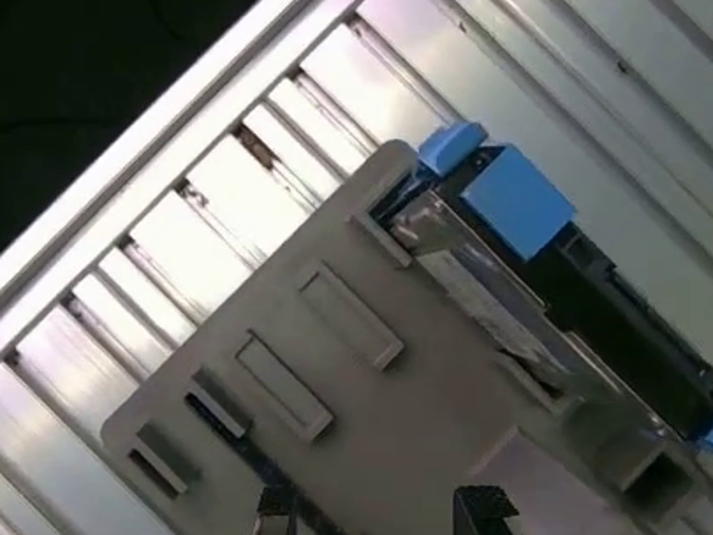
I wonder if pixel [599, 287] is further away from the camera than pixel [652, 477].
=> No.
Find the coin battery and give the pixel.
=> Not in view.
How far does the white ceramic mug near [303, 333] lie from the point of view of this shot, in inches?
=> Not in view.
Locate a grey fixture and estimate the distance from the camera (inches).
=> [305, 349], 13.3 inches
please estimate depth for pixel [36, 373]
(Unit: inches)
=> 13.5 inches.
